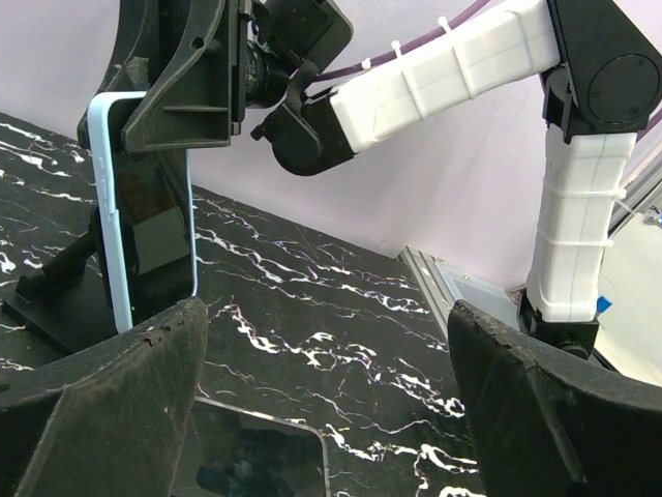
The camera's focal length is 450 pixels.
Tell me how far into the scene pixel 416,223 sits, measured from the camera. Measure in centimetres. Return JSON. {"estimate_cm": 72.7}
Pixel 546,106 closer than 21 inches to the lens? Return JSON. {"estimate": true}
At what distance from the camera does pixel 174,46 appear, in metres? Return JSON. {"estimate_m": 0.288}
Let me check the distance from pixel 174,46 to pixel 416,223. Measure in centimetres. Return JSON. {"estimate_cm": 50.8}
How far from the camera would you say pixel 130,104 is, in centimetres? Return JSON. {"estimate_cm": 24.7}
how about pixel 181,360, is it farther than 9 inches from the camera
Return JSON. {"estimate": false}
